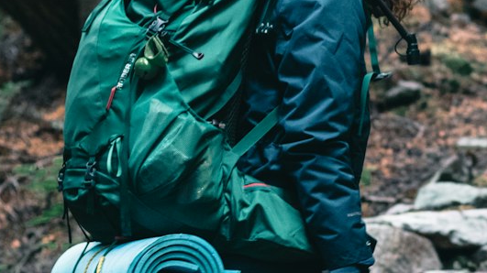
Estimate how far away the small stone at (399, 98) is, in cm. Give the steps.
Opposite edges: (376, 101), (423, 88)
Actual size ≈ 34.3 cm
Size in pixels = √((423 - 376)² + (101 - 88)²) = 49 px
Focal length ≈ 1150 px
Depth = focal length × actual size / size in pixels = 1150 × 34.3 / 49 = 805.0 cm
